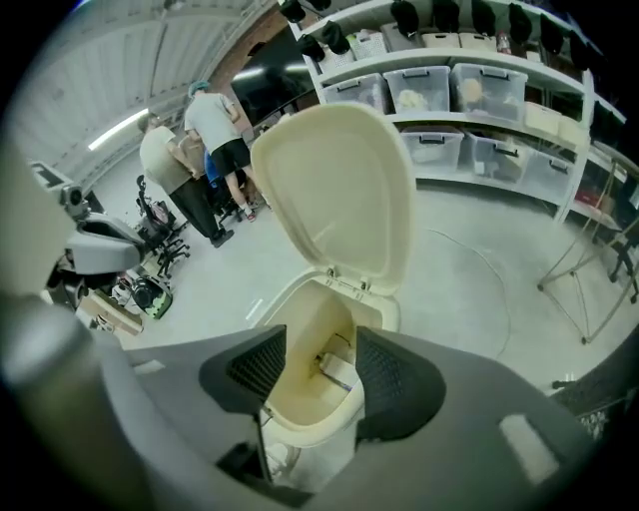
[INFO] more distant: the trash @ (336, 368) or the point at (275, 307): The trash @ (336, 368)
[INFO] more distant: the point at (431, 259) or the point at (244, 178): The point at (244, 178)
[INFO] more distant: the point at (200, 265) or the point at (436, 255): The point at (200, 265)
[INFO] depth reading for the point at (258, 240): 132.5 centimetres
